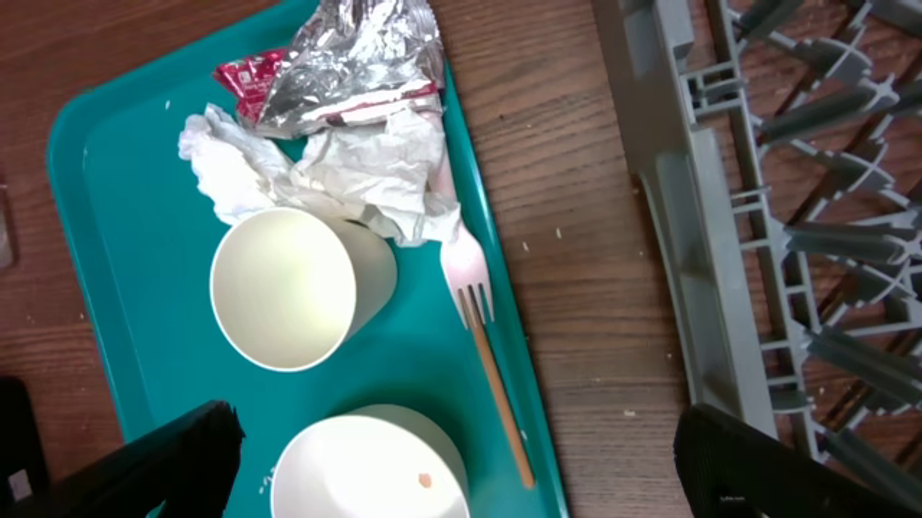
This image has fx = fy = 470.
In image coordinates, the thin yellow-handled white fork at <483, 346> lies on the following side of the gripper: right.
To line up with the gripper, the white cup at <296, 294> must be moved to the right in this image.
